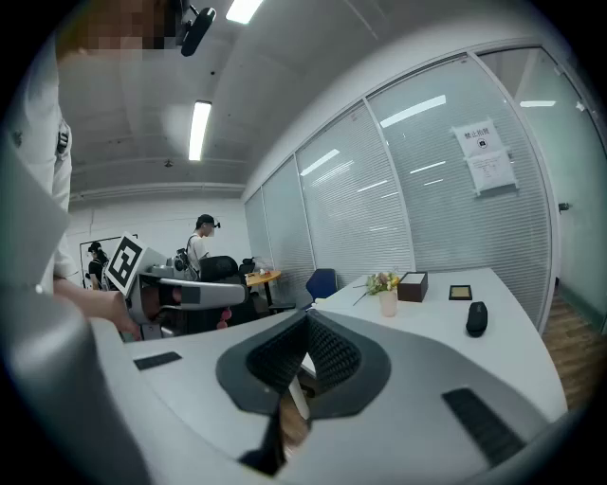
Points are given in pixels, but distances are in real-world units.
d(point (x=195, y=195), point (x=311, y=232)) - 3.05 m
depth order point (x=301, y=292) vs point (x=259, y=256) - farther - point (x=259, y=256)
lens-to-point (x=353, y=125) distance - 1.15 m
which nearer point (x=295, y=255) vs point (x=244, y=167) - point (x=295, y=255)
viewer distance to point (x=311, y=232) - 1.75 m
measured depth of point (x=195, y=195) - 2.82 m
point (x=244, y=167) / point (x=295, y=255) distance - 2.70 m
